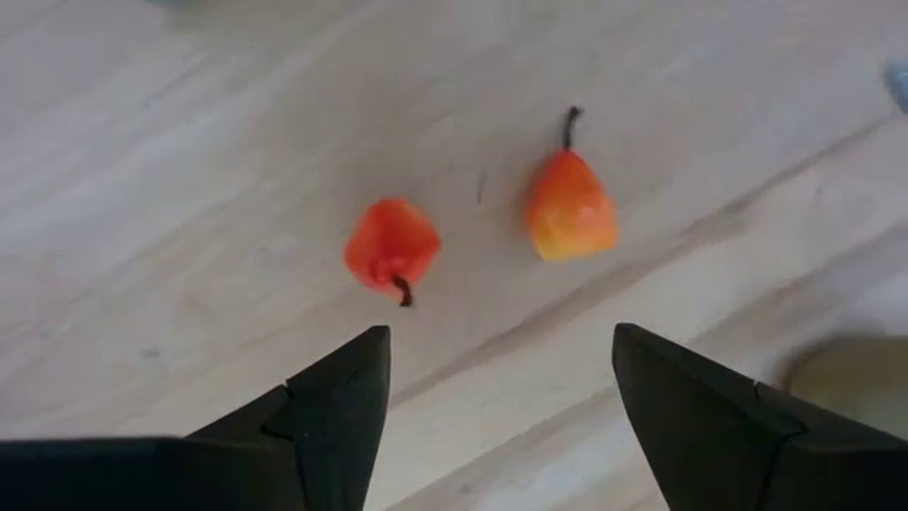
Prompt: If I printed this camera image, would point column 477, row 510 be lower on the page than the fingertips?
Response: Yes.

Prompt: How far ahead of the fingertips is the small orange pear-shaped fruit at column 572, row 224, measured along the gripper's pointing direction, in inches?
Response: Approx. 1.8 in.

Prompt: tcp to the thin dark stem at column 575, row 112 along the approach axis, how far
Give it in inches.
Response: Close to 2.8 in.

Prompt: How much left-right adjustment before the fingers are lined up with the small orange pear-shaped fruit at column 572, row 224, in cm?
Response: Something like 2.6 cm to the right.

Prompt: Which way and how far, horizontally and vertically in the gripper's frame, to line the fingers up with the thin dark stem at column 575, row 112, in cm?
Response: It's 3.0 cm to the right and 4.9 cm up in the gripper's frame.

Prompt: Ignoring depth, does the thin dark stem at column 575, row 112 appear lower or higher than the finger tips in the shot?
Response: In the shot, the thin dark stem at column 575, row 112 appears higher than the finger tips.

